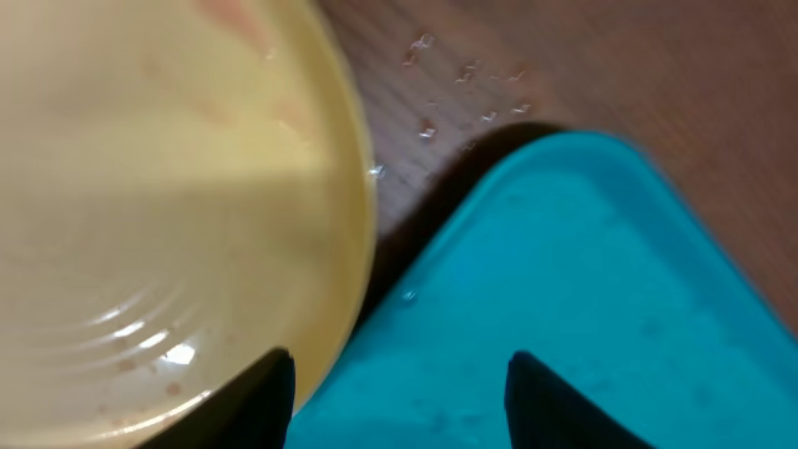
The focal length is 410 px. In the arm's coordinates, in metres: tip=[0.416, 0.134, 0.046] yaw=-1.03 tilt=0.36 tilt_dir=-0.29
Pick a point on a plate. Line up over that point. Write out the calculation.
Plate: at (150, 187)
Spot straight below the gripper: (367, 307)
Offset right in the image ≈ -0.063 m
Offset up in the image ≈ 0.038 m
Image right, in the arm's axes = (cos(yaw), sin(yaw)) = (cos(-1.03), sin(-1.03)) = (0.515, -0.857)
Image up, in the arm's axes = (-sin(yaw), cos(yaw)) = (0.857, 0.515)
Move = offset right · image right + offset up · image up = -0.063 · (0.515, -0.857) + 0.038 · (0.857, 0.515) = (0.000, 0.074) m
New position = tip + move = (0.416, 0.134) + (0.000, 0.074) = (0.416, 0.208) m
Distance to move = √(0.000² + 0.074²) = 0.074 m
Already lined up (within 0.02 m)? 0.074 ≥ 0.02, so no
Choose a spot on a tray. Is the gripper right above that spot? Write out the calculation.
Tray: at (586, 287)
Spot straight below the gripper: (367, 307)
Offset right in the image ≈ 0.099 m
Offset up in the image ≈ -0.008 m, ignoring height (the point only appears above the landing spot because of the viewpoint)
Image right, in the arm's axes = (cos(yaw), sin(yaw)) = (cos(-1.03), sin(-1.03)) = (0.515, -0.857)
Image up, in the arm's axes = (-sin(yaw), cos(yaw)) = (0.857, 0.515)
Move = offset right · image right + offset up · image up = 0.099 · (0.515, -0.857) + (-0.008) · (0.857, 0.515) = (0.044, -0.089) m
New position = tip + move = (0.416, 0.134) + (0.044, -0.089) = (0.460, 0.045) m
Distance to move = √(0.044² + (-0.089)²) = 0.099 m
Lined up (within 0.02 m)? 0.099 ≥ 0.02, so no
